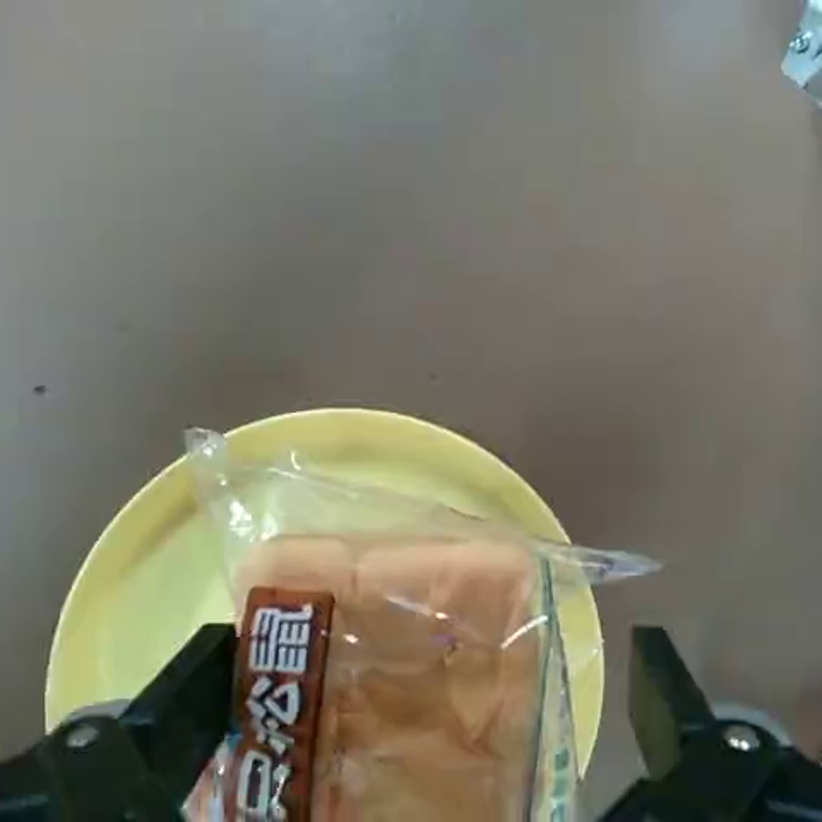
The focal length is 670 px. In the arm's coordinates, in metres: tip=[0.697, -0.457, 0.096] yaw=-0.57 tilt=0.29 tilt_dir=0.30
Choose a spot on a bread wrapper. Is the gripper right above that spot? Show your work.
Bread wrapper: at (396, 567)
Where the gripper would land: (438, 635)
Offset right in the image ≈ -0.010 m
Offset up in the image ≈ 0.017 m
Image right, in the arm's axes = (cos(yaw), sin(yaw)) = (cos(-0.57), sin(-0.57)) = (0.842, -0.540)
Image up, in the arm's axes = (-sin(yaw), cos(yaw)) = (0.540, 0.842)
Move = offset right × image right + offset up × image up = -0.010 × (0.842, -0.540) + 0.017 × (0.540, 0.842) = (0.001, 0.020) m
Goal = tip + move = (0.697, -0.457) + (0.001, 0.020) = (0.698, -0.437) m
Length of the move = √(0.001² + 0.020²) = 0.02002 m
Lined up (within 0.02 m)? 0.02002 ≥ 0.02, so no
